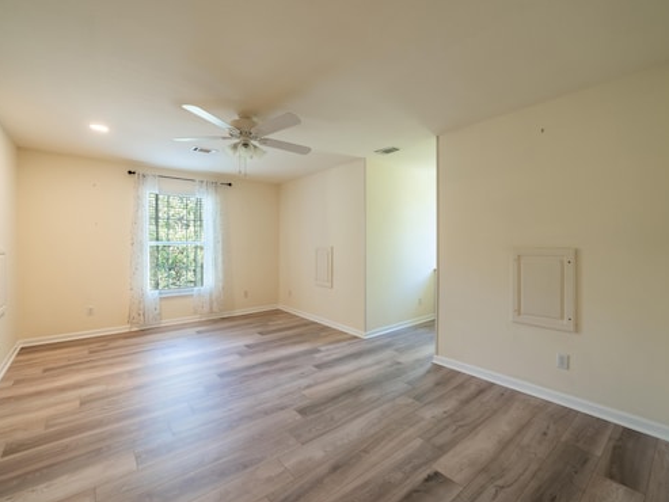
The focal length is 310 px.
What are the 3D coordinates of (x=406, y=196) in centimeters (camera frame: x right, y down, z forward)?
(110, -87, 486)

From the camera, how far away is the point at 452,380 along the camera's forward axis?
10.0 feet

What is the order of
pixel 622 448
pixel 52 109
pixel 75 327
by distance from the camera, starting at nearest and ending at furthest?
pixel 622 448 → pixel 52 109 → pixel 75 327

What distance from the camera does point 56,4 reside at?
142cm

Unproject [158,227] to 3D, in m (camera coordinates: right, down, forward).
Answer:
(-2.86, -0.39, 4.77)

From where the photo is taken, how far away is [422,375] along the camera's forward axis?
3.17 metres

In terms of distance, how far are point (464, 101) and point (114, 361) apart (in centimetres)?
438

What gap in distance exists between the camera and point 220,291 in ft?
17.4

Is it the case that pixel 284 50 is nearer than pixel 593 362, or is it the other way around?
pixel 284 50

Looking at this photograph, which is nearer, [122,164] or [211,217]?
[122,164]

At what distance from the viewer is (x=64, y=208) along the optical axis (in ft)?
12.9

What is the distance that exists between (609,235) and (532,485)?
5.85 feet

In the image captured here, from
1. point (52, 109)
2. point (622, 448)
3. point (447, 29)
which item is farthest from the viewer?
point (52, 109)

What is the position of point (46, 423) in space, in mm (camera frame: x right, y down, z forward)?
(-2110, 1258, 2167)

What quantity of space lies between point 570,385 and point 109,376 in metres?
4.12

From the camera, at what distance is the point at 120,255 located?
438 centimetres

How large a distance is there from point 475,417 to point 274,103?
2.95m

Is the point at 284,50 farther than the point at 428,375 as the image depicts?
No

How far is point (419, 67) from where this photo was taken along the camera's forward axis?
6.80ft

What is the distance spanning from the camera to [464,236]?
10.6ft

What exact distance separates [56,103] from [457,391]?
14.1ft

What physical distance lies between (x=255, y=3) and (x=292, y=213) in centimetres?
432

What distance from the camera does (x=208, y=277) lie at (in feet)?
17.2
